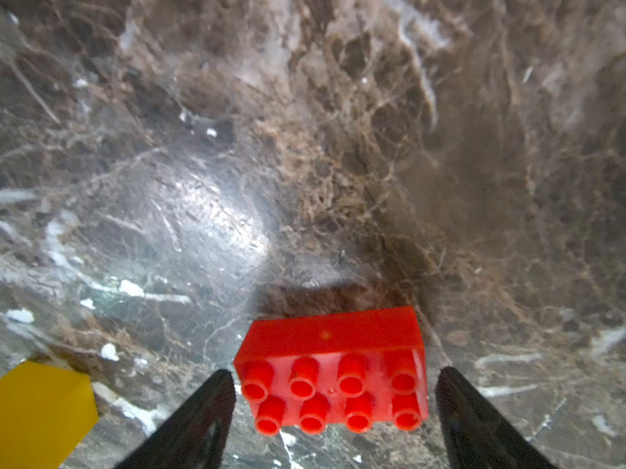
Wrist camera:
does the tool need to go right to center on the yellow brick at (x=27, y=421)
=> no
